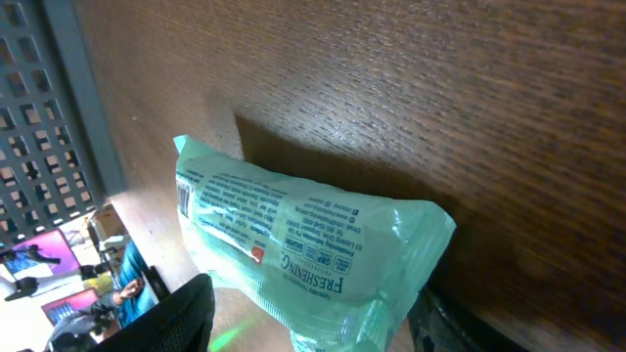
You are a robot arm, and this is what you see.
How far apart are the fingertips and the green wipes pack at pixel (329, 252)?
17 millimeters
